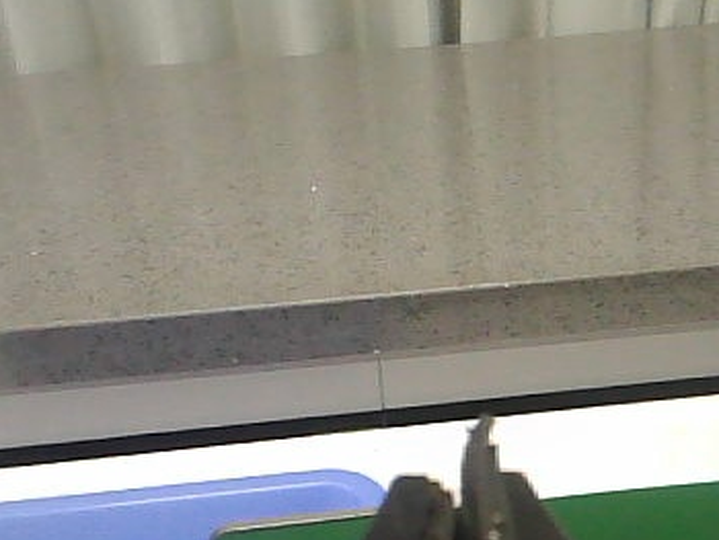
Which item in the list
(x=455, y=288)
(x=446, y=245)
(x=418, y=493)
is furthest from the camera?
(x=446, y=245)

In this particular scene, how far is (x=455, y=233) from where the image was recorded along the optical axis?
0.679 metres

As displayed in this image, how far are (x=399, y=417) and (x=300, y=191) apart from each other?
0.214 metres

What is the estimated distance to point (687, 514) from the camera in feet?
1.395

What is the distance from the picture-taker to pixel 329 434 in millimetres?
636

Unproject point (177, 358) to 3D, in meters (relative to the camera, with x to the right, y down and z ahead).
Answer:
(-0.107, 0.053, 0.611)

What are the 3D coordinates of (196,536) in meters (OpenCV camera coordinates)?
(-0.086, 0.141, 0.540)

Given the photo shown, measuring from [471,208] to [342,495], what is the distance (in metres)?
0.264

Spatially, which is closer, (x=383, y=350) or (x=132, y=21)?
(x=383, y=350)

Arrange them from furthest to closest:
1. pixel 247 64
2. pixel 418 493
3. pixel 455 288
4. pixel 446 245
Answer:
pixel 247 64 > pixel 446 245 > pixel 455 288 > pixel 418 493

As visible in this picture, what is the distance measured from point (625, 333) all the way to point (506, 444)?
101 mm

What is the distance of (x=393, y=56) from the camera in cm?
117.4

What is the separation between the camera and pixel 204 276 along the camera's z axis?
644 millimetres

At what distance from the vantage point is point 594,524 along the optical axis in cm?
42.6

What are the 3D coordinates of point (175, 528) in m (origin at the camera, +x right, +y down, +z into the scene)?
(-0.096, 0.136, 0.539)

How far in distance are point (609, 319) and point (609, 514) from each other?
197 mm

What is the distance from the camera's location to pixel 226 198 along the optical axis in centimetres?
77.2

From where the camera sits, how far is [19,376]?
0.614 metres

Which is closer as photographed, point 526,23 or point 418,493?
point 418,493

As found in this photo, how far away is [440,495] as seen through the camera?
0.108 metres

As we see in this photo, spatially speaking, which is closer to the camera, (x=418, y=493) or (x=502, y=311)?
(x=418, y=493)

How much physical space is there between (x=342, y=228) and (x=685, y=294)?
0.775 ft

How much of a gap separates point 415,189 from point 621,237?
0.574ft
